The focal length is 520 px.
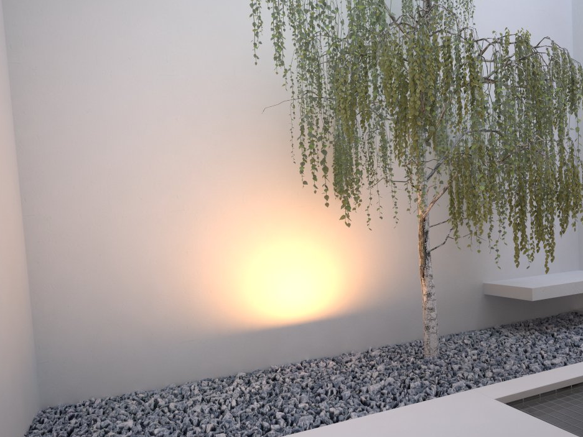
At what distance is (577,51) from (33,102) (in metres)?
4.32

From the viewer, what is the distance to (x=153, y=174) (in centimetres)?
382

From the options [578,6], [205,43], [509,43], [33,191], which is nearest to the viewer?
[509,43]

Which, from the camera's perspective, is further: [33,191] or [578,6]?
[578,6]

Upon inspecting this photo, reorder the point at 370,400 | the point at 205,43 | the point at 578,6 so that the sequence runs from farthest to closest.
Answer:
the point at 578,6, the point at 205,43, the point at 370,400

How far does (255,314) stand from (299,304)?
32cm

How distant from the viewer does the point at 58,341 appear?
3.65 metres

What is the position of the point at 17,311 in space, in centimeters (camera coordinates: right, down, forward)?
(-138, 51, 328)

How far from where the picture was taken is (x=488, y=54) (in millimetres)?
4473

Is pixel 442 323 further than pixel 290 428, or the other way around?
pixel 442 323

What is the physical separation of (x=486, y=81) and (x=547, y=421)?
89.3 inches

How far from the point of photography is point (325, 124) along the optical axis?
3.77 metres

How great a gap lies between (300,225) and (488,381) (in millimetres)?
1834

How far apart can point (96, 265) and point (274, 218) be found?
111 centimetres

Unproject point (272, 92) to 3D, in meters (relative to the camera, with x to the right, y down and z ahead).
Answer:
(-0.13, -0.89, 4.02)

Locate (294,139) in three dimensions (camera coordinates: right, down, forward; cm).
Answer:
(2, -57, 404)

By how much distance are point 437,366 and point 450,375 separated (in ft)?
0.60

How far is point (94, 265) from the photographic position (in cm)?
372

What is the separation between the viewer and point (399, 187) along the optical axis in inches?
166

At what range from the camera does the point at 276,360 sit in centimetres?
393

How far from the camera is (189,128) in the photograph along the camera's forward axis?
388 centimetres

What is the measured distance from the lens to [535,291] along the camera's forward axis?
372 centimetres

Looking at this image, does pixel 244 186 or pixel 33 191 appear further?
pixel 244 186
